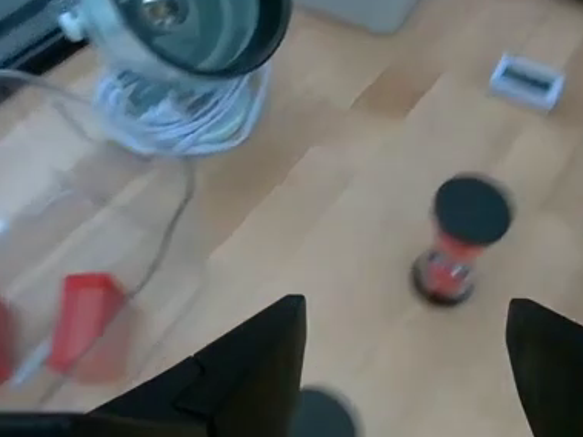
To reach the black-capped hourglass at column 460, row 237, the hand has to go right.
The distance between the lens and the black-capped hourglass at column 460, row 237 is 27.6 centimetres.
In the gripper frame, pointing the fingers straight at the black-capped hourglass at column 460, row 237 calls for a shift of 4.6 centimetres to the right and 4.2 centimetres down.
